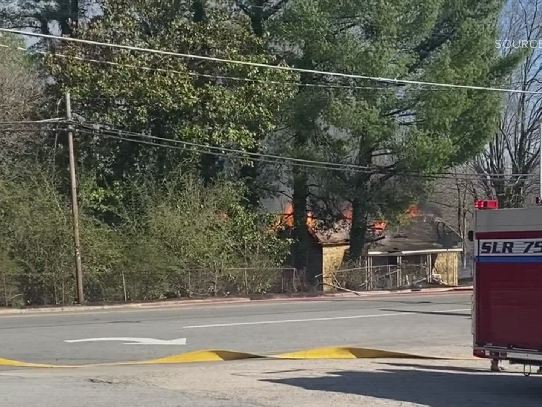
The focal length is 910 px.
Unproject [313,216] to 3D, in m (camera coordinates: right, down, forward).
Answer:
(1.90, 0.57, 40.68)

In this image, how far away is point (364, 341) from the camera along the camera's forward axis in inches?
715

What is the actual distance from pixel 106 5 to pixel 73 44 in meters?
2.44

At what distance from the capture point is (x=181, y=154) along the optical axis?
3546 centimetres

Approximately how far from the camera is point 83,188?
33684 mm

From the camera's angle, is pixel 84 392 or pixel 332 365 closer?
pixel 84 392

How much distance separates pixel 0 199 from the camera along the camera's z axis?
102 ft

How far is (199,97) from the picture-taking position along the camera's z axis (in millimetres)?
35126

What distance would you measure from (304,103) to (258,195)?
17.1 feet

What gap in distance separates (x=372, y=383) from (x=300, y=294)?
24.7 metres

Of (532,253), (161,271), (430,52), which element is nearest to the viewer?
(532,253)

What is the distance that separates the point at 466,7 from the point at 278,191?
36.9 ft

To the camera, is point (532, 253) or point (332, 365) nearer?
point (532, 253)

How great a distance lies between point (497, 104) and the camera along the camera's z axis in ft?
123

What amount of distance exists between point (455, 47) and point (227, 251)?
1272cm

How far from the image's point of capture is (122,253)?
109ft

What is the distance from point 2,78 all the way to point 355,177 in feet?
48.6

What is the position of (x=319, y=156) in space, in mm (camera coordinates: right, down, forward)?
(2007, -1944, 37332)

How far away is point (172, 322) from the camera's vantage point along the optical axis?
22.5 m

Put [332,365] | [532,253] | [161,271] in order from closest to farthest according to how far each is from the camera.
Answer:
[532,253], [332,365], [161,271]

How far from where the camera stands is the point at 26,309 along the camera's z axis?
28.7 metres

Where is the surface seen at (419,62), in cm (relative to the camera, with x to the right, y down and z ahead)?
(631, -596, 3833)

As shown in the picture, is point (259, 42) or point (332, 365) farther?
point (259, 42)
